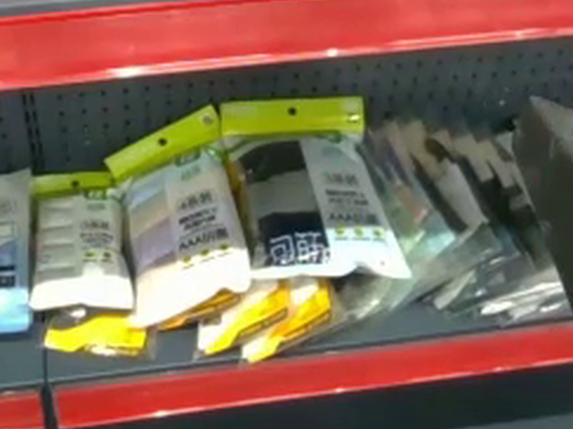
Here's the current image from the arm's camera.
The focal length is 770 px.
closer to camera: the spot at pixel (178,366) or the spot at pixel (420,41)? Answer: the spot at pixel (420,41)
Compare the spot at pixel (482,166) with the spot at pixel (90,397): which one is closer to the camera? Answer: The spot at pixel (90,397), I think.
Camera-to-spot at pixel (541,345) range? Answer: Somewhere near 78.0 centimetres.
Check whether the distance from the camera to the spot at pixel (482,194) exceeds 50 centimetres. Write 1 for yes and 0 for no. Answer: 1
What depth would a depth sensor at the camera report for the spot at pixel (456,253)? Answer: The spot at pixel (456,253) sits about 78.6 centimetres away.
